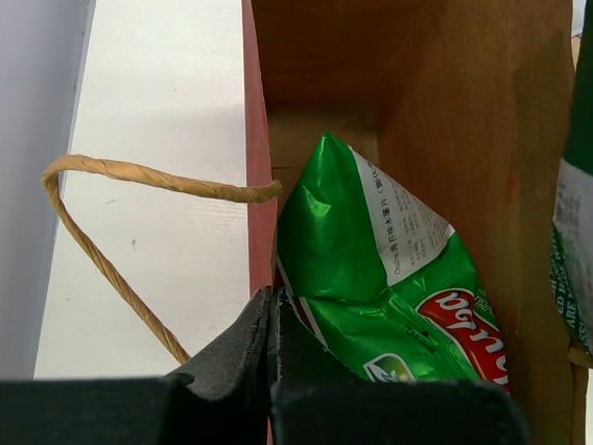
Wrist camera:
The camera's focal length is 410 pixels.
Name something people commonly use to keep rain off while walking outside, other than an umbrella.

A raincoat

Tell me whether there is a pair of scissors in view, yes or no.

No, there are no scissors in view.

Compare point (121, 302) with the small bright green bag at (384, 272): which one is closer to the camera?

the small bright green bag at (384, 272)

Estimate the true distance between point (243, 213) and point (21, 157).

approximately 226 millimeters

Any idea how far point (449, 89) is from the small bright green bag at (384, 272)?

approximately 131 millimeters

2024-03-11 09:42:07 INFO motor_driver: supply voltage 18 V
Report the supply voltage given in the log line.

The supply voltage is 18 V.

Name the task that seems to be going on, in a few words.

Packing or unpacking a paper bag

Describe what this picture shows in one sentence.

A black gripper reaches over the edge of a brown paper bag with a twisted paper handle, which has a shiny green package inside.

